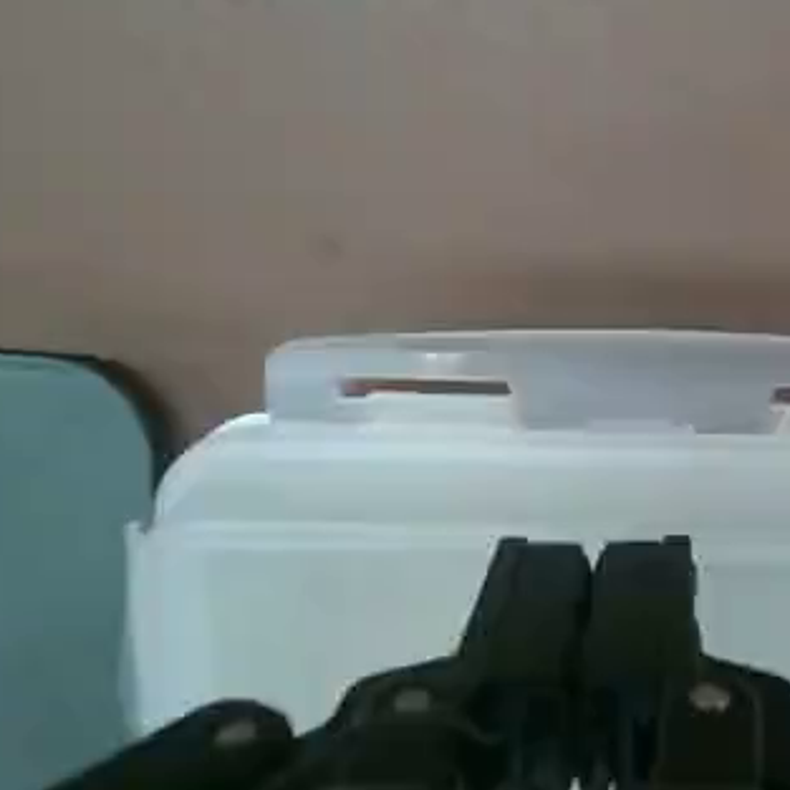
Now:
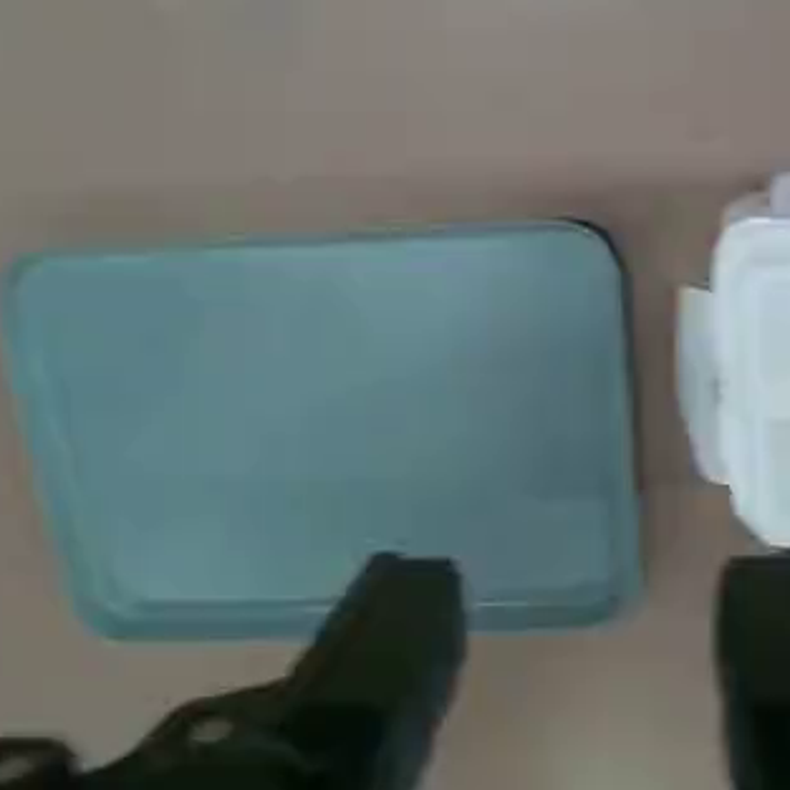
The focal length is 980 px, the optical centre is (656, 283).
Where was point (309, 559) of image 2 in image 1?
out of view
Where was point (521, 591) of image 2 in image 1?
out of view
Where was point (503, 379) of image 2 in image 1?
out of view
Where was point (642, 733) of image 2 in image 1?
out of view
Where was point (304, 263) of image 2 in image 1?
out of view
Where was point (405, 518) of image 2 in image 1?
out of view
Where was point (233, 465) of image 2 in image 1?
out of view
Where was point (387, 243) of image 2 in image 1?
out of view
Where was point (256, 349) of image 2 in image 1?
out of view
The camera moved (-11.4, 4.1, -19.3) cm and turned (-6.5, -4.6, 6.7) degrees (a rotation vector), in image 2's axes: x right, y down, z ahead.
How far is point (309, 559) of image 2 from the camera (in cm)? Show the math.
Same point in image 1: out of view, so can't triangulate
Estimated depth ≈ 58.6 cm
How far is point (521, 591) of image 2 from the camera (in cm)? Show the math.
Same point in image 1: out of view, so can't triangulate
Estimated depth ≈ 59.0 cm
